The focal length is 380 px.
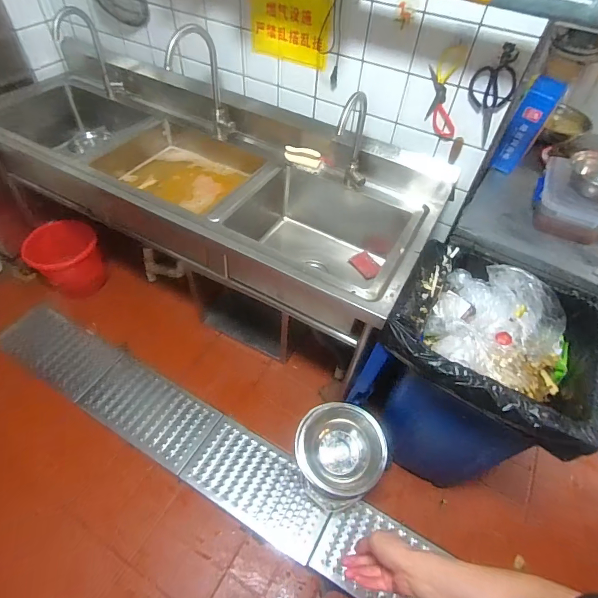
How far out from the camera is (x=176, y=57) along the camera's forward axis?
1.394 meters

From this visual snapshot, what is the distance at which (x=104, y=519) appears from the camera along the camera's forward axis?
4.291 ft

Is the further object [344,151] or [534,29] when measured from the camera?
[344,151]

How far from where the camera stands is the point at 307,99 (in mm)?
1296

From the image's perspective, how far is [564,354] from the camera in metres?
1.080

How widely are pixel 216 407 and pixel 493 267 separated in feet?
3.870

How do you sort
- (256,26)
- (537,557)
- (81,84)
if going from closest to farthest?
(256,26) → (537,557) → (81,84)

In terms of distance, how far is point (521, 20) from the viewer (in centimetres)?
90.1

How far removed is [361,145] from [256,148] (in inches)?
17.60

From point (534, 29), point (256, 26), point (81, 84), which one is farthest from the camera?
point (81, 84)

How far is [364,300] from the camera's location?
100.8 centimetres

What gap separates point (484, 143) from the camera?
111.6cm

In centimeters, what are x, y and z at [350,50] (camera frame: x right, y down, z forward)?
(15.2, -73.2, 112.6)

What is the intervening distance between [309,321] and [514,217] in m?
0.726

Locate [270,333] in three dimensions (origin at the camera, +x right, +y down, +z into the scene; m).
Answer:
(-0.128, 0.154, 1.713)

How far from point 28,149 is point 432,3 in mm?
1302

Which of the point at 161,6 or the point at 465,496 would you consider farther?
the point at 465,496

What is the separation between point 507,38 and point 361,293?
712 millimetres

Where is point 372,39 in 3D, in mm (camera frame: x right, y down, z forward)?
(207, -734, 1084)

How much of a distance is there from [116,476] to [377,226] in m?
1.326

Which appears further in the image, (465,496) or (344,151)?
(465,496)

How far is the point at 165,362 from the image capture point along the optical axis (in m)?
1.765

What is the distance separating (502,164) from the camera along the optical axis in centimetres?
131.1
